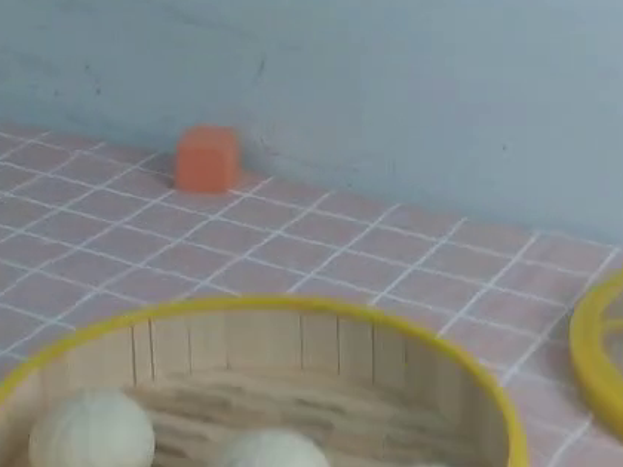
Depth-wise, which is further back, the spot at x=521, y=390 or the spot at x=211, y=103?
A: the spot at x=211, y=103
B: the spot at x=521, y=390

A

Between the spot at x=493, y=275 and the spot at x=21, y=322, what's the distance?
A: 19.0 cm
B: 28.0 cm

B

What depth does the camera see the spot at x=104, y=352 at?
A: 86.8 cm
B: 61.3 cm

B

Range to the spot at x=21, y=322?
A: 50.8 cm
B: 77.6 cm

B

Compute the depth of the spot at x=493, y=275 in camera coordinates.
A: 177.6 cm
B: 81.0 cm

B

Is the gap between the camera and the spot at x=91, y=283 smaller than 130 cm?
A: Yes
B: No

A

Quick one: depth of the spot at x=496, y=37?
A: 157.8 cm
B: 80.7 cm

B

